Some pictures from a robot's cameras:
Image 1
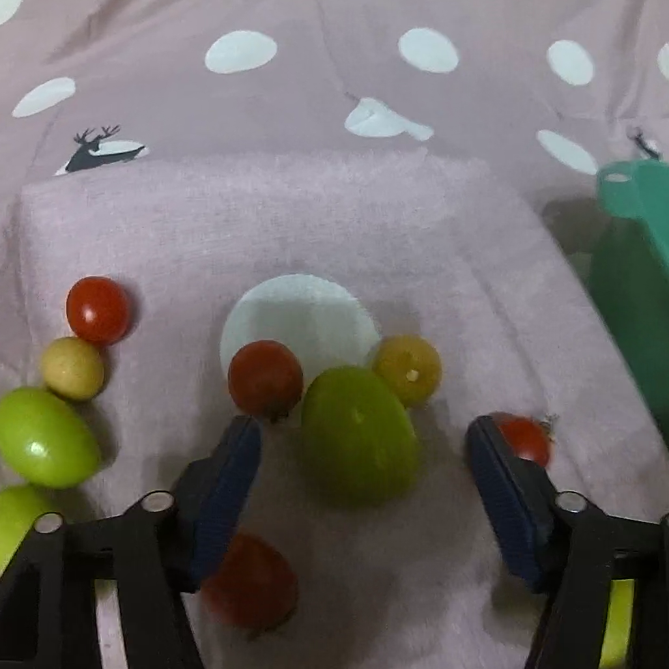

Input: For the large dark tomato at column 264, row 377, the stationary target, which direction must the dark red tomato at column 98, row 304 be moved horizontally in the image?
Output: right
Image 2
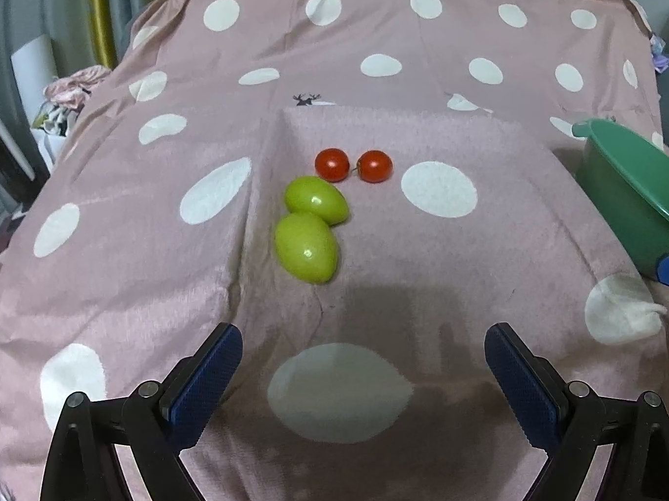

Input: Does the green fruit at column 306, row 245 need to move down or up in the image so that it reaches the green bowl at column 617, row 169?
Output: up
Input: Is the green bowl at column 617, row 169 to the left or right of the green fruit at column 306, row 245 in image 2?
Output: right
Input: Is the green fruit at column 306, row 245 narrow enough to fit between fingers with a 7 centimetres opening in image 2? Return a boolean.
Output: true
